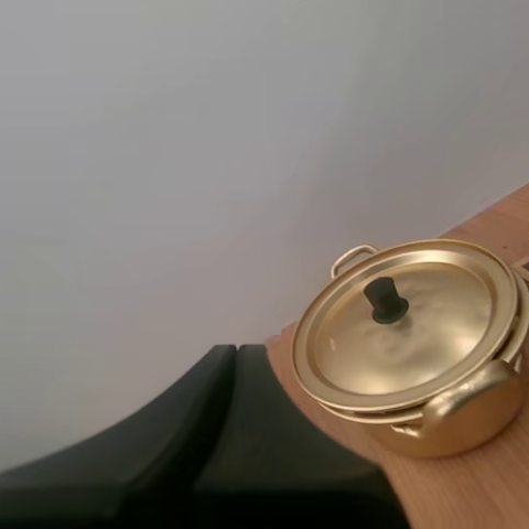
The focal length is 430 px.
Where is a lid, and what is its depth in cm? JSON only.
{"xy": [405, 324], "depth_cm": 29.6}
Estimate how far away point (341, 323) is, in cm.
34.3
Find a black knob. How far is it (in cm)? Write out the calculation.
Pixel: (389, 305)
Endpoints: (375, 280), (396, 321)
Size in the image = sqrt((396 - 375)^2 + (321 - 280)^2) = 46 px
Real size ≈ 3.2 cm
Depth = focal length * real size / size in the image = 430 * 3.2 / 46 = 29.9 cm
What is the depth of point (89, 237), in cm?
45.8
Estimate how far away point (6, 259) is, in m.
0.453
